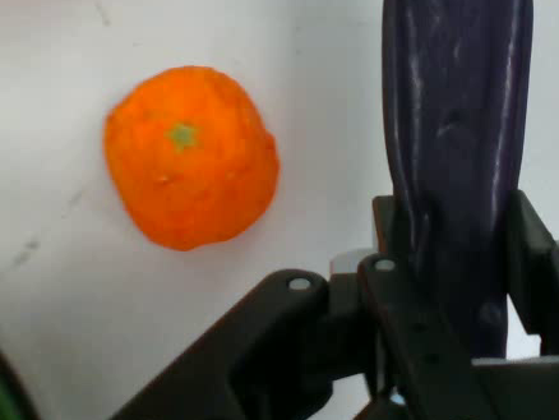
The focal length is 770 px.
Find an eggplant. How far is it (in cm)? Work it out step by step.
Location: (458, 5)
Endpoints: (385, 98), (526, 99)
Size in the image = √((526 - 385)² + (99 - 98)²) = 141 px
Actual size ≈ 3.4 cm
Distance from the camera = focal length × actual size / size in the image = 770 × 3.4 / 141 = 18.6 cm
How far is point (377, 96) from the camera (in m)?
0.299
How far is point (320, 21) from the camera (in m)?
0.304
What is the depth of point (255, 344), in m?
0.126
